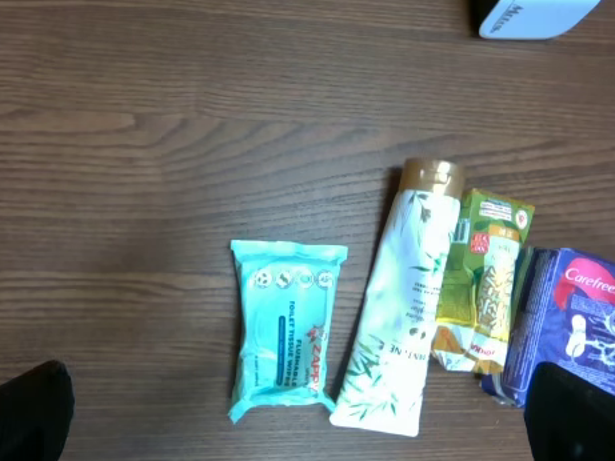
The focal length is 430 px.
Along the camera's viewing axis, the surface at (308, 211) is 35.1 cm out.
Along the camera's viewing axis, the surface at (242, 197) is 34.2 cm out.
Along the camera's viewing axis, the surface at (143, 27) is 34.0 cm out.
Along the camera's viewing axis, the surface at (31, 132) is 31.7 cm out.
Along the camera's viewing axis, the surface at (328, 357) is 34.4 cm out.
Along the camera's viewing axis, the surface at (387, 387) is 31.8 cm out.
